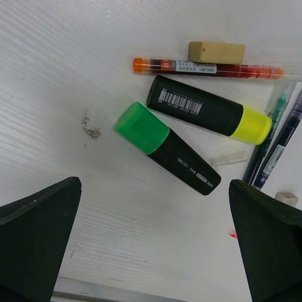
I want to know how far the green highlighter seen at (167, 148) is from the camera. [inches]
Approximately 7.2 in.

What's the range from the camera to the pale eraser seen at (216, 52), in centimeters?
Close to 16.0 cm.

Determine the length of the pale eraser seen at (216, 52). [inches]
It comes to about 1.5 in.

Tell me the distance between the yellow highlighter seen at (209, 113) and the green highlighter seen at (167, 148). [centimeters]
I get 4.0 cm.

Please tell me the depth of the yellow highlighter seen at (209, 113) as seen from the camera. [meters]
0.184 m from the camera.

